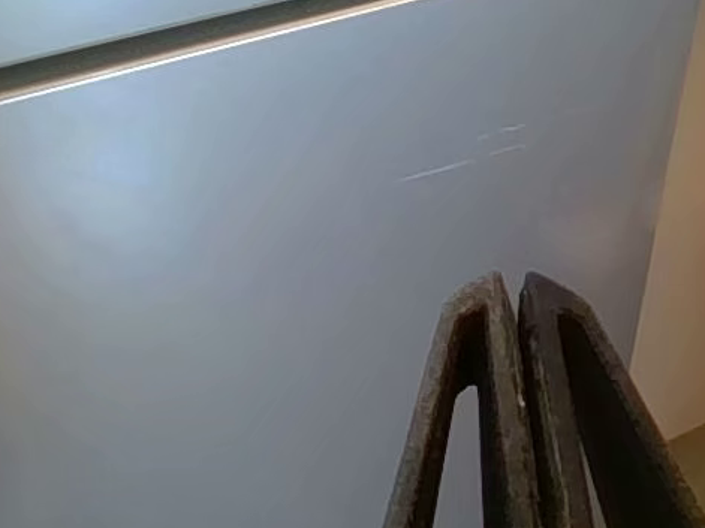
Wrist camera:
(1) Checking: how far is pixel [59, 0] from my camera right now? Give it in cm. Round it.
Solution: 47 cm.
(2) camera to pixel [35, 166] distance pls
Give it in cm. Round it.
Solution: 52 cm.
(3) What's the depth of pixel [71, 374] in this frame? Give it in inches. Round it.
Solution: 24 in.
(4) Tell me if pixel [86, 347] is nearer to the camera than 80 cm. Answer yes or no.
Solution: Yes.
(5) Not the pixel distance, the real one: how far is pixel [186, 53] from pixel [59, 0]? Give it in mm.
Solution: 68 mm.
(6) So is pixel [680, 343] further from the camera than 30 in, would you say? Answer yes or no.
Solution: Yes.
